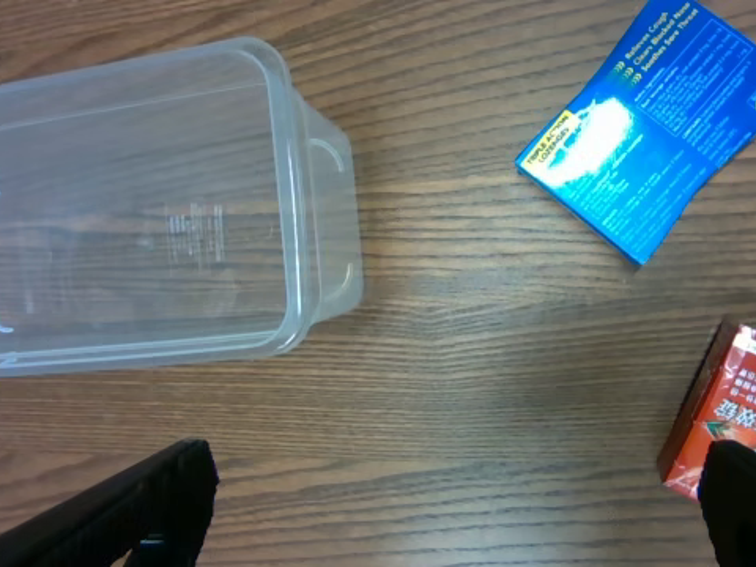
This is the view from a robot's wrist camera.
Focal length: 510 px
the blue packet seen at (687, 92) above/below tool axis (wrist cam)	up: 5 centimetres
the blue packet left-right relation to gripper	right
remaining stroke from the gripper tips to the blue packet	18 centimetres
